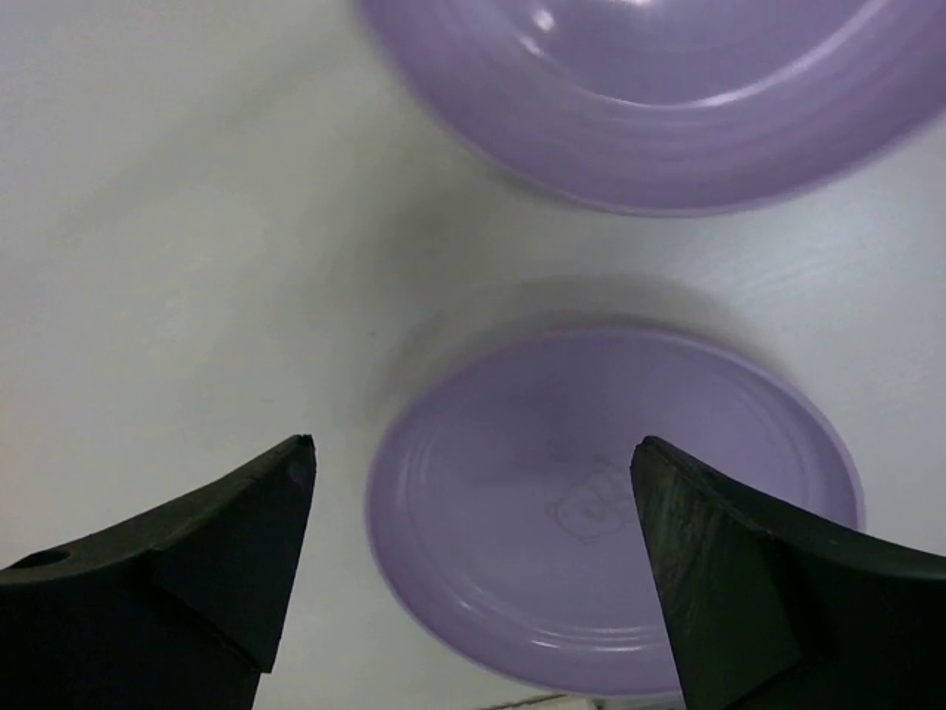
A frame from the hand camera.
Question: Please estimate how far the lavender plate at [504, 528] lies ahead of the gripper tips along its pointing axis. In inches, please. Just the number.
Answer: 1.4

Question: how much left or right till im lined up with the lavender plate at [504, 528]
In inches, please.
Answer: 0.5 right

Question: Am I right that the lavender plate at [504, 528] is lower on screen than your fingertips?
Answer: yes

